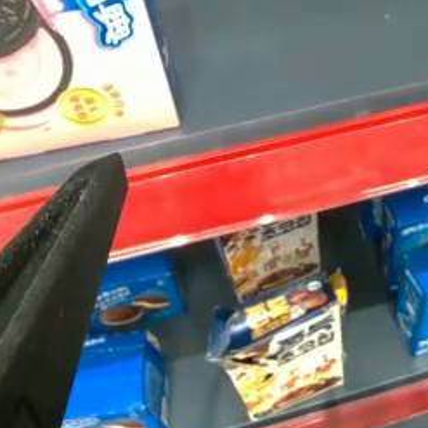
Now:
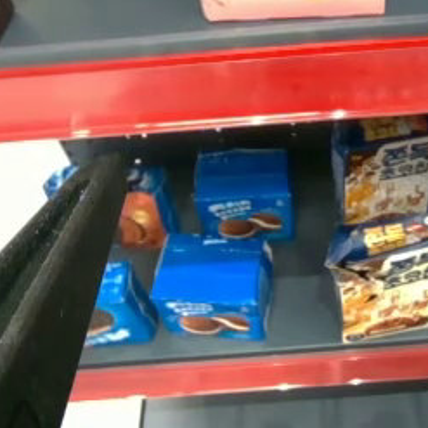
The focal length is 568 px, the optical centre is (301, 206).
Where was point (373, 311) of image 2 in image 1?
[274, 387]
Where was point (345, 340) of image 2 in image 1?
[254, 418]
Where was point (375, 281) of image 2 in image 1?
[266, 362]
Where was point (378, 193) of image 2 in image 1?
[263, 253]
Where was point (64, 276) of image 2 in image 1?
on the gripper
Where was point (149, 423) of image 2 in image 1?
out of view
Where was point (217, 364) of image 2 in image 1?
out of view
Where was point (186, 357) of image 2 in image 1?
out of view
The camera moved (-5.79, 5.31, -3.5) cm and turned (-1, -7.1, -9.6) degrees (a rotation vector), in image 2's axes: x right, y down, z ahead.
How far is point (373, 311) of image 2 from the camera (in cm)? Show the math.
In image 1: (274, 387)
Lens distortion: small
With the camera's turn undone = (274, 387) rotated by (1, 7.1, 9.6) degrees = (315, 375)
Shift in y = 375 - 311 = 64 px
Pixels from centre = 375 - 206 = 169 px
Depth = (focal length × move down - pixels from centre × move ahead) / shift = (568 × 5.31 - 169 × (-3.5)) / 64 = (3016.08 - (-591.5)) / 64 = 3607.58 / 64 = 56.4 cm
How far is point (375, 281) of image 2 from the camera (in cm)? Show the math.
In image 1: (266, 362)
Lens distortion: small
With the camera's turn undone = (266, 362) rotated by (1, 7.1, 9.6) degrees = (312, 349)
Shift in y = 349 - 281 = 68 px
Pixels from centre = 349 - 206 = 143 px
Depth = (focal length × move down - pixels from centre × move ahead) / shift = (568 × 5.31 - 143 × (-3.5)) / 68 = (3016.08 - (-500.5)) / 68 = 3516.58 / 68 = 51.7 cm
